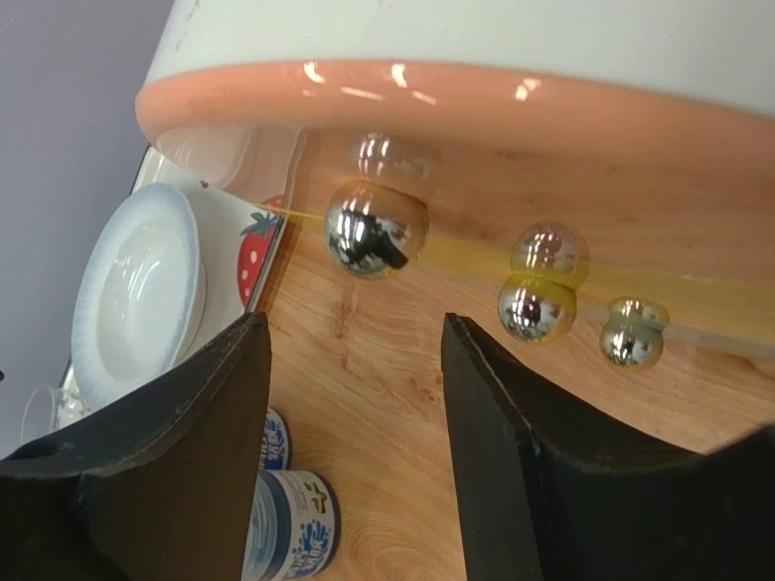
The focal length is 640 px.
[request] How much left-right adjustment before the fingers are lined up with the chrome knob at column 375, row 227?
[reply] Probably 0.5 cm to the right.
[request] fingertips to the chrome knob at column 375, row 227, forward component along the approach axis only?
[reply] 0.5 cm along the approach axis.
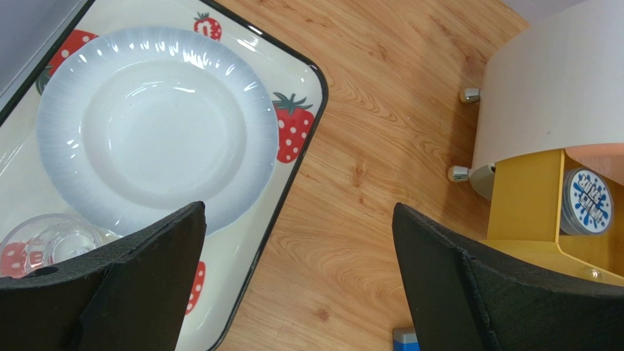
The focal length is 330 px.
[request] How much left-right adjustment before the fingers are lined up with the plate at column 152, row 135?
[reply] Probably 14.8 cm to the left.
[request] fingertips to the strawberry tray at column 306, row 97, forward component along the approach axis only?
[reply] 24.8 cm along the approach axis.
